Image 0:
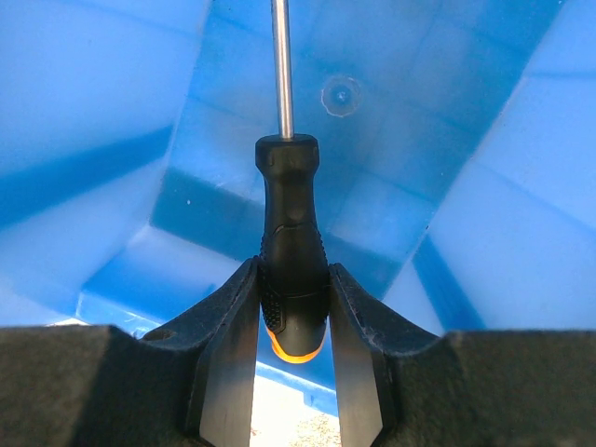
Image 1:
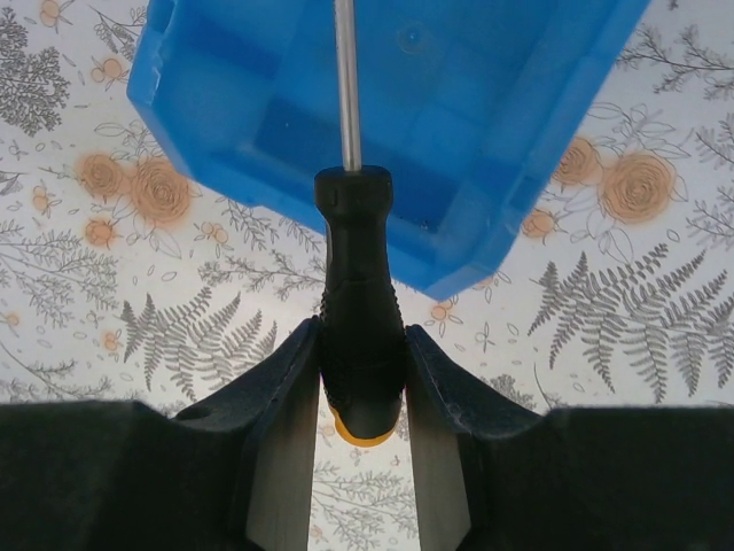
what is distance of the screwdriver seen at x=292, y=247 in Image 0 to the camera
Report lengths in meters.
About 0.123 m from the camera.
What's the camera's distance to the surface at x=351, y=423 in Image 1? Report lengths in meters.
Around 0.134 m.
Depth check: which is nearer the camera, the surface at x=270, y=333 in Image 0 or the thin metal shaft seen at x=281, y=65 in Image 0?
I'd say the thin metal shaft seen at x=281, y=65 in Image 0.
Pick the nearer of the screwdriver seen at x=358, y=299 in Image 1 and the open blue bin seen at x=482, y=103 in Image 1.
Closer: the screwdriver
